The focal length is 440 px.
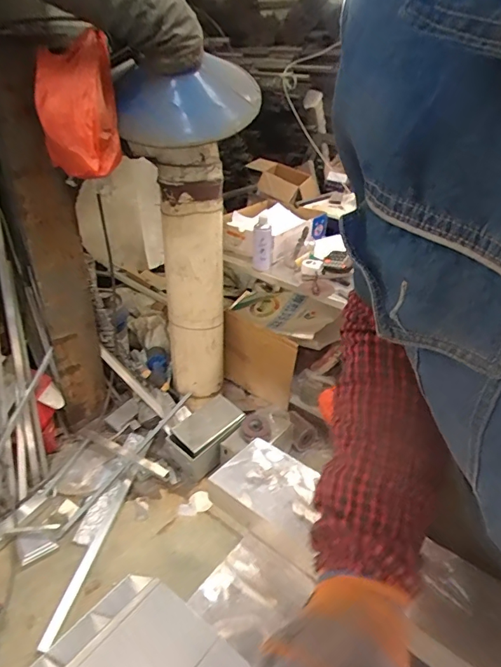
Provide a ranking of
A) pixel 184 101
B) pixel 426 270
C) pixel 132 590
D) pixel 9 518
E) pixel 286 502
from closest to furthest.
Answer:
pixel 426 270 < pixel 132 590 < pixel 286 502 < pixel 184 101 < pixel 9 518

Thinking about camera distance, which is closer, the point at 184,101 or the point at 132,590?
the point at 132,590

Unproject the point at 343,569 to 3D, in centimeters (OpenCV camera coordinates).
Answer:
(6.9, 17.5, 33.0)

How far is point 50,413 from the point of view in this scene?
1.524m

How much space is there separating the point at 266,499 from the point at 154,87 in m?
1.004

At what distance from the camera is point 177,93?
1135 millimetres

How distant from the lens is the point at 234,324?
175.2cm

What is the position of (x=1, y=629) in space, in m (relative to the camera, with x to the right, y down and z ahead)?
(-0.614, 0.732, 1.097)

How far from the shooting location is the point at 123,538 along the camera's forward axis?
1325 mm

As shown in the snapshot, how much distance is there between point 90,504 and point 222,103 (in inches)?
49.32

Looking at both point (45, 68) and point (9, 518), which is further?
point (9, 518)

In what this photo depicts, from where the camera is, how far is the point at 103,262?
250.3 centimetres

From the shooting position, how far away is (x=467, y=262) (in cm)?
23.0

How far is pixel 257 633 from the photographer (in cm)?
44.4

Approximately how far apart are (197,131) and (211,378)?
0.866m

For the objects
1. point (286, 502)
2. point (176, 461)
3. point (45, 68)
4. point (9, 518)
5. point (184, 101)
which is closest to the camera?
point (286, 502)

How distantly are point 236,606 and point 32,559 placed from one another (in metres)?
1.029

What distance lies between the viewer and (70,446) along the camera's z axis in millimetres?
1580

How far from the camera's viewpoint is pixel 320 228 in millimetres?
1812

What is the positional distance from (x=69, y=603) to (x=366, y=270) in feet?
4.188

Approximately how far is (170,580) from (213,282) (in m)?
0.903

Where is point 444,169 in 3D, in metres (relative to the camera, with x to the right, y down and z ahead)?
(0.101, -0.085, 0.231)
